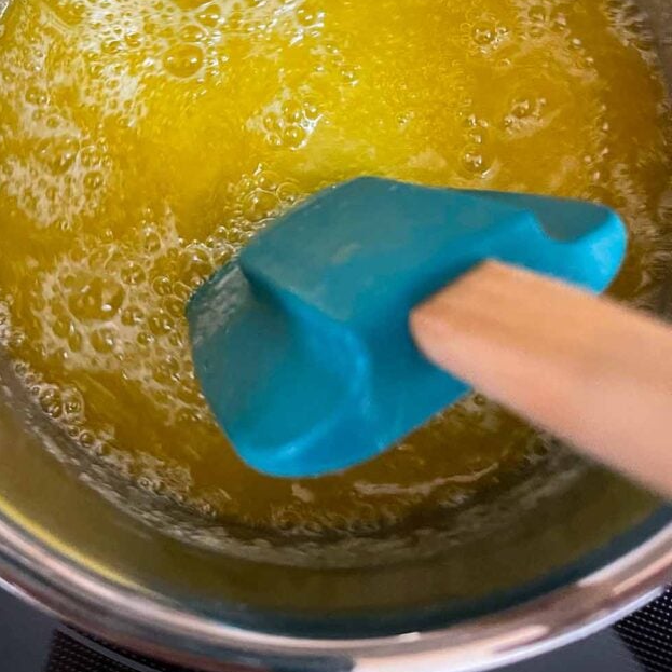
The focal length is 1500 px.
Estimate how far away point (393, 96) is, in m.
0.341
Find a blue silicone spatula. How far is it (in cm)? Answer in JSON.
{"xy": [365, 303], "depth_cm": 24.5}
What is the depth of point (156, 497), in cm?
31.5
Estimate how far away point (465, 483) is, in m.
0.321
